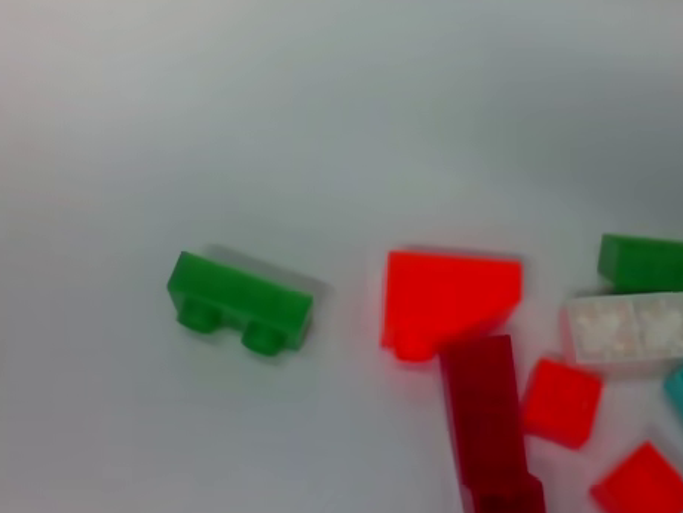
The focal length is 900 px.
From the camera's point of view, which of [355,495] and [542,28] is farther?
[542,28]

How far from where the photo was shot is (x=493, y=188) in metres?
0.232

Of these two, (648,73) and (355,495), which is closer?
(355,495)

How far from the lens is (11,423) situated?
205mm

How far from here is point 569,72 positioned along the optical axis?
9.68 inches

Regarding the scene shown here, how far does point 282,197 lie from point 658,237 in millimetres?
97

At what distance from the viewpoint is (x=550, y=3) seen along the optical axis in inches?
9.99

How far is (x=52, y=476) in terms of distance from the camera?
0.201 m

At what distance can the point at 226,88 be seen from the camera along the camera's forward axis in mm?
240

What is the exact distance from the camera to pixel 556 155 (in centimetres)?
23.6

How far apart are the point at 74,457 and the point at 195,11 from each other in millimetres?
121

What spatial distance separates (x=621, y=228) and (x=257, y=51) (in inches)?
4.21

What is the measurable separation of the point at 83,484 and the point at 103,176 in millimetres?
75

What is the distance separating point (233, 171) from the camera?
0.757 ft

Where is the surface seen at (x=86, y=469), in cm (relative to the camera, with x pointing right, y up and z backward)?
(-5.6, -4.7, -20.2)

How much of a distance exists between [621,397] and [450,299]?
0.048 metres

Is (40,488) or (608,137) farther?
(608,137)

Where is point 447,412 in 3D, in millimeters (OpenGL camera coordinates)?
(25, -37, -209)

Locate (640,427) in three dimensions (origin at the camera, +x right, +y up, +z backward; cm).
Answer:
(7.2, -4.1, -21.2)

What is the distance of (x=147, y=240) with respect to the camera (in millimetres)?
223

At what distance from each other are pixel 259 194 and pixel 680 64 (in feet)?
0.403
